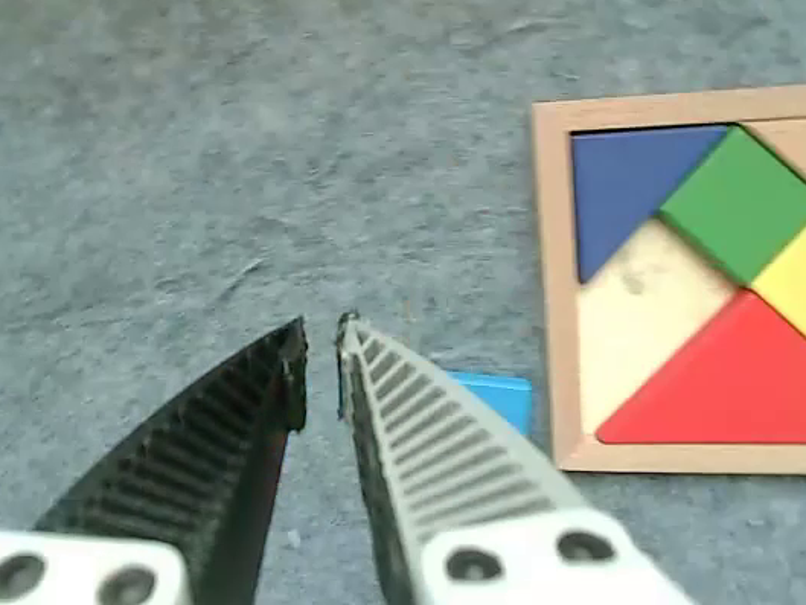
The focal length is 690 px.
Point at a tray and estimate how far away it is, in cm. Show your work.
Pixel: (553, 287)
Edge pixels: (678, 93), (678, 473)
Apparent size = 473 - 93 = 380 px
Actual size ≈ 12.2 cm
Depth = focal length * actual size / apparent size = 690 * 12.2 / 380 = 22.2 cm
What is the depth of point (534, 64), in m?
0.225
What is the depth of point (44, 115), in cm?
24.5
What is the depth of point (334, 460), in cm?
24.7
